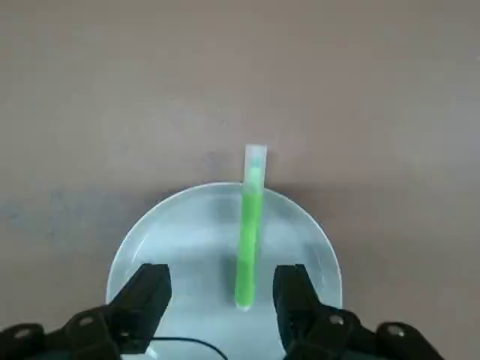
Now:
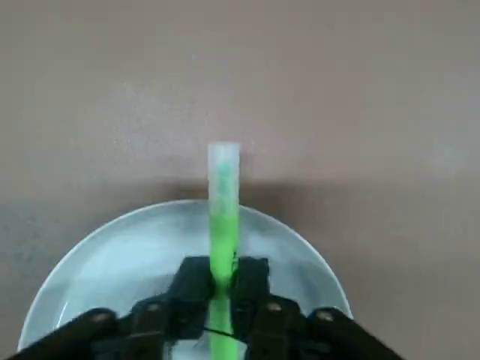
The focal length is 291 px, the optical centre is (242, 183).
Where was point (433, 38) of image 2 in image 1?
[405, 62]
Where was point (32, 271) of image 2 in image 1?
[110, 233]
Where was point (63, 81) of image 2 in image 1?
[131, 97]
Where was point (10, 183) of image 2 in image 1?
[94, 171]
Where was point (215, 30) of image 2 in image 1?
[241, 58]
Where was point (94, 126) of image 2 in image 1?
[153, 129]
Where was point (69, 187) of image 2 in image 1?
[135, 174]
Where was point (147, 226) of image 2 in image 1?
[192, 202]
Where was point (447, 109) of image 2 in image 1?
[415, 116]
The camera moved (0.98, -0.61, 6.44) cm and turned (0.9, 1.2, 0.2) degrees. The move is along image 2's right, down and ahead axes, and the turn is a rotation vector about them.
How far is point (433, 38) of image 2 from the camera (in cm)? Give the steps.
In image 1: (405, 62)
Lens distortion: small
Corrected for the turn = (405, 62) rotated by (-0.9, -1.2, -0.2) degrees = (396, 68)
Parallax in x = 396 - 433 = -37 px
Pixels from centre = 396 - 242 = 154 px
Depth = (focal length · move right - pixels from centre · move ahead) / parallax = (291 · 0.98 - 154 · 6.44) / (-37) = (285.18 - 991.76) / (-37) = -706.58 / (-37) = 19.1 cm
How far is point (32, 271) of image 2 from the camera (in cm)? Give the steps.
In image 1: (110, 233)
Lens distortion: small
Corrected for the turn = (110, 233) rotated by (-0.9, -1.2, -0.2) degrees = (102, 239)
Parallax in x = 102 - 32 = 70 px
Pixels from centre = 102 - 242 = -140 px
Depth = (focal length · move right - pixels from centre · move ahead) / parallax = (291 · 0.98 - (-140) · 6.44) / 70 = (285.18 - (-901.6)) / 70 = 1186.78 / 70 = 17.0 cm
